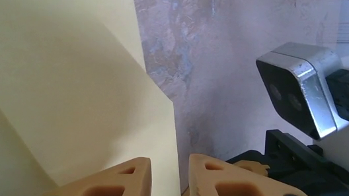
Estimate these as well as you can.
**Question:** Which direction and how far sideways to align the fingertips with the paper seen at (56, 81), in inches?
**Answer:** left by 1.4 inches

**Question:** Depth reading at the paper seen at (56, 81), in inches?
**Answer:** about 3.2 inches

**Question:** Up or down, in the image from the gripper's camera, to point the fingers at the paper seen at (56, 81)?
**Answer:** up

